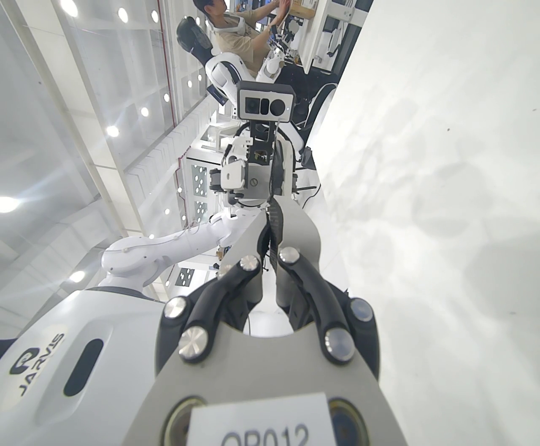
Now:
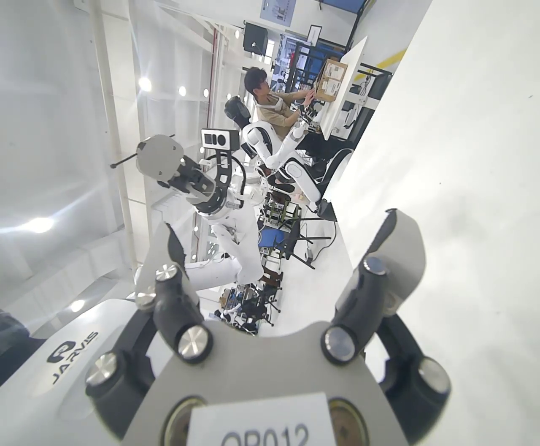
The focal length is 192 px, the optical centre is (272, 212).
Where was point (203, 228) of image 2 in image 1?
[187, 188]
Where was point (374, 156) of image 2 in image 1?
[360, 92]
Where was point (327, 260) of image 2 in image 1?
[313, 208]
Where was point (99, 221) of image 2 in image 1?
[70, 193]
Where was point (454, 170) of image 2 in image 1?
[468, 112]
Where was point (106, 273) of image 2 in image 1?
[98, 243]
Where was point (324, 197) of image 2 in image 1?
[307, 144]
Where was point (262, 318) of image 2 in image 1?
hidden
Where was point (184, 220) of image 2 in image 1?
[165, 182]
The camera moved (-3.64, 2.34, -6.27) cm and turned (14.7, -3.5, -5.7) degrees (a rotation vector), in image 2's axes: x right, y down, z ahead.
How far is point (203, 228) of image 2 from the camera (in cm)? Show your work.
Same point in image 1: (187, 188)
Lens distortion: small
Without the rotation = (187, 188) rotated by (-14.7, 3.5, 5.7) degrees = (201, 230)
Parallax in x = 201 - 203 = -2 px, too small to triangulate
Depth by eye: about 600.5 cm
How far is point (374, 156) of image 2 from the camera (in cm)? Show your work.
Same point in image 1: (360, 92)
Lens distortion: small
Without the rotation = (360, 92) rotated by (-14.7, 3.5, 5.7) degrees = (372, 158)
Parallax in x = 372 - 374 = -2 px, too small to triangulate
Depth by eye: about 41.6 cm
